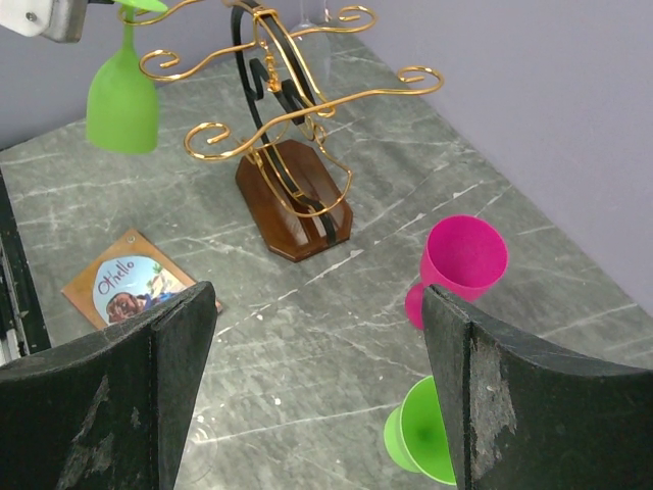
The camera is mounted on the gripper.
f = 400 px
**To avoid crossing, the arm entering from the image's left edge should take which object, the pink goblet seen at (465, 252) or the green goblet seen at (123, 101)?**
The green goblet

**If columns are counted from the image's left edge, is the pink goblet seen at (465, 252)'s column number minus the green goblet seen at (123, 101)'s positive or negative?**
Positive

